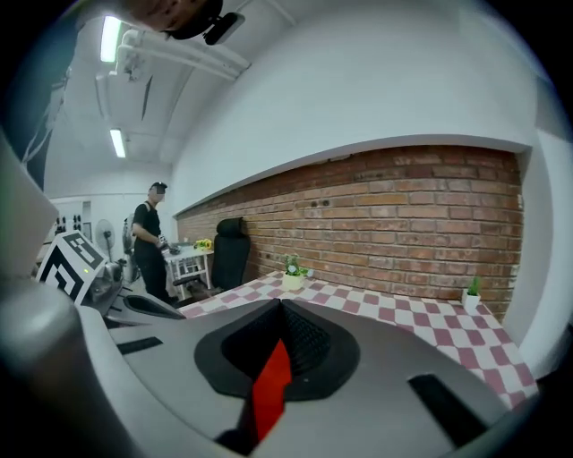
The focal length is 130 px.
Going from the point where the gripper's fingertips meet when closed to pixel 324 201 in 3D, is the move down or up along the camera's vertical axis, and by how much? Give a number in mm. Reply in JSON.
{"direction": "up", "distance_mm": 231}

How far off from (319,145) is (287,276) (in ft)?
2.15

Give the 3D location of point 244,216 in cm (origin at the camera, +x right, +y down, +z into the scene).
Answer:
(-33.1, -15.4, 117.3)

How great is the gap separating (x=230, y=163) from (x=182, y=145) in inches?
113.98

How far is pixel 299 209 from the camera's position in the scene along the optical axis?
813 mm

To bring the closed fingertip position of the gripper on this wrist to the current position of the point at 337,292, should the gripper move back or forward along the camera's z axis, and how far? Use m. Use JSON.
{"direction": "forward", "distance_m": 0.494}

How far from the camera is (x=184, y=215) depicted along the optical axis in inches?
106.11

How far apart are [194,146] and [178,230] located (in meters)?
2.65

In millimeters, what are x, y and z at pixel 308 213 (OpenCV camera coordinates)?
(154, -122, 777)

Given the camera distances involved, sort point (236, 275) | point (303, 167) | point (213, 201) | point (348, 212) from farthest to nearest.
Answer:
1. point (213, 201)
2. point (236, 275)
3. point (303, 167)
4. point (348, 212)

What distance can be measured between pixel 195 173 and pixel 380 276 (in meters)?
2.29

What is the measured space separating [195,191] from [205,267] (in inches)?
40.77

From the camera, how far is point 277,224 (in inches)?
36.89

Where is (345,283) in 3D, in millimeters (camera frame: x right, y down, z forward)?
(337, 262, 663)

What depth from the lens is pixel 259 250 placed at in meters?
1.08

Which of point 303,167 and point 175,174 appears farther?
point 175,174

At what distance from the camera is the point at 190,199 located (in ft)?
6.07

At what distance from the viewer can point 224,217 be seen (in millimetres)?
1423

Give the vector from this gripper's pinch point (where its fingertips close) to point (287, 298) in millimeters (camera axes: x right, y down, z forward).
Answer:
(33, 240, 478)

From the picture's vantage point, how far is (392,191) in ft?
1.61

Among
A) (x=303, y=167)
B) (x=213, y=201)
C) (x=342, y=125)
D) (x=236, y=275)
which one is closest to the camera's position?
(x=342, y=125)

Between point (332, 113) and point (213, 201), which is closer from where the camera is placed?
point (332, 113)

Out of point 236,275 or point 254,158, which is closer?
point 254,158

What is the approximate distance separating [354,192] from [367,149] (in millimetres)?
211

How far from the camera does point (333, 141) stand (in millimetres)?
507

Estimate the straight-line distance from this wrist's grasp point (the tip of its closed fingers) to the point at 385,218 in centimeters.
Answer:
64.5

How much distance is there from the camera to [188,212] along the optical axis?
8.040ft
